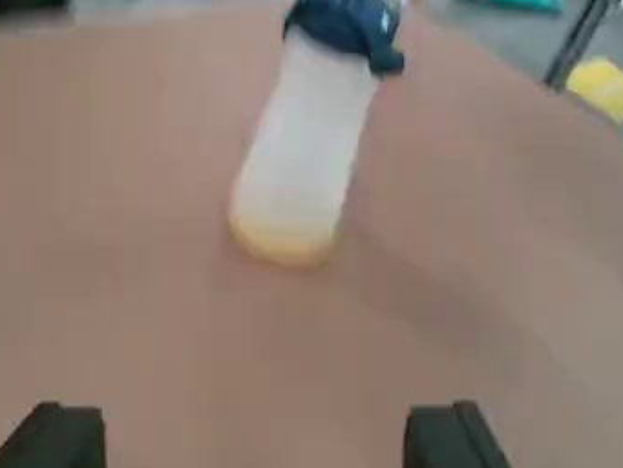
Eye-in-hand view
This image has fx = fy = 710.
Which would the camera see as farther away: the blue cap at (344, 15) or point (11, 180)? point (11, 180)
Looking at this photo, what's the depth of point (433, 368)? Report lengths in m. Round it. 0.40 meters
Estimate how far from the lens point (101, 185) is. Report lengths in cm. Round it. 44 centimeters
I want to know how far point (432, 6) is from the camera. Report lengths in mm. 2855 millimeters
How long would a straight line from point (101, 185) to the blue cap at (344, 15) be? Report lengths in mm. 196 millimeters
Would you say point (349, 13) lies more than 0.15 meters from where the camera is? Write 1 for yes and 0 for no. 1
